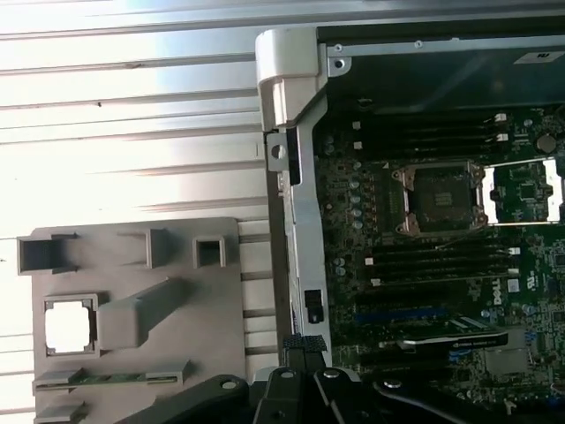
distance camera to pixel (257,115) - 37.9 cm
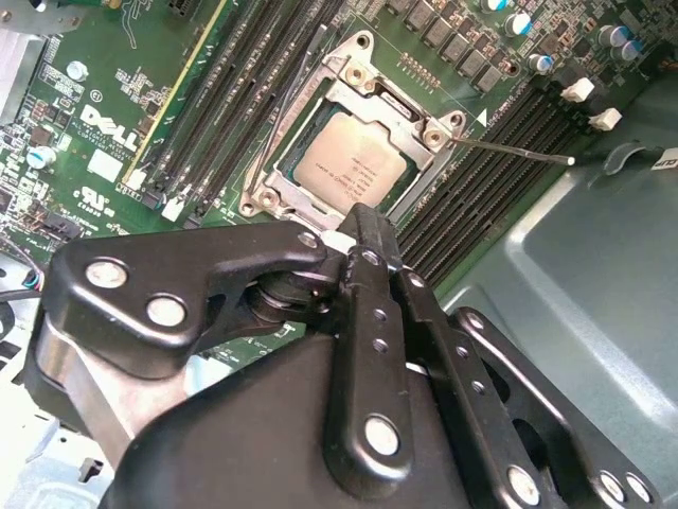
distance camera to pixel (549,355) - 16.8 cm
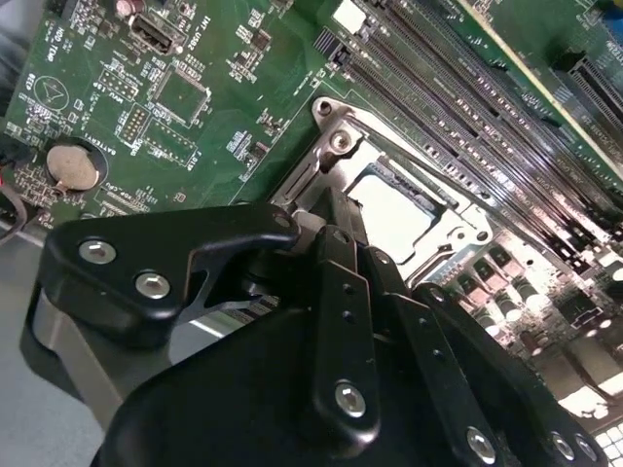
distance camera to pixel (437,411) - 6.8 cm
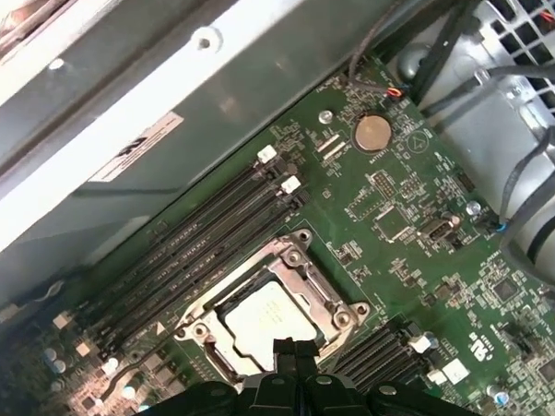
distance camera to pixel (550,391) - 22.3 cm
